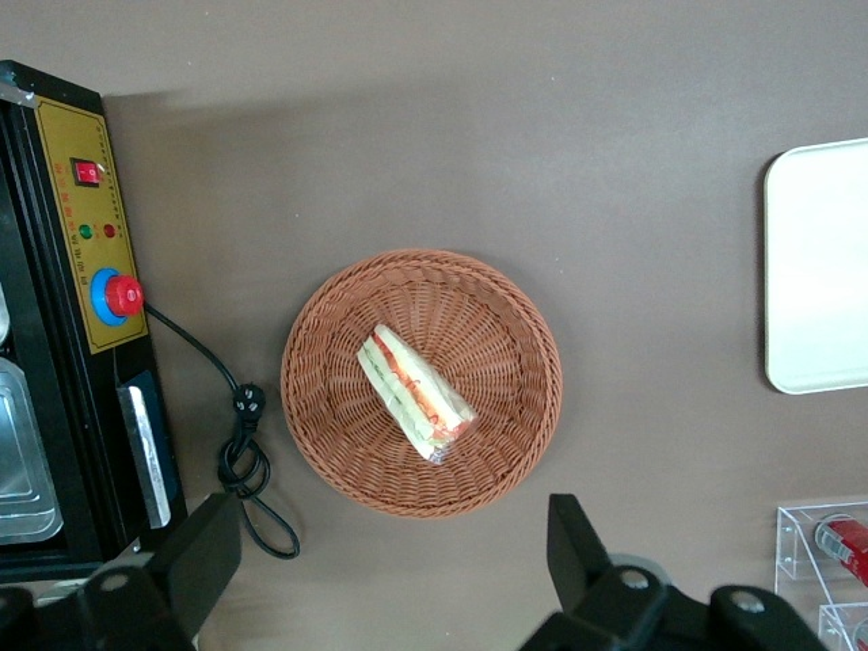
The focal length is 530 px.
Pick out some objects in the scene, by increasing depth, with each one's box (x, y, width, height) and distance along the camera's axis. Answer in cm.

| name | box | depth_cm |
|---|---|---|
| black oven | [0, 61, 186, 522] | 48.5 |
| wrapped sandwich | [358, 324, 119, 140] | 49.1 |
| clear plastic container | [0, 358, 62, 187] | 52.6 |
| white tray | [765, 138, 103, 255] | 54.6 |
| brown wicker basket | [282, 250, 281, 268] | 57.4 |
| clear acrylic rack | [774, 500, 94, 151] | 64.4 |

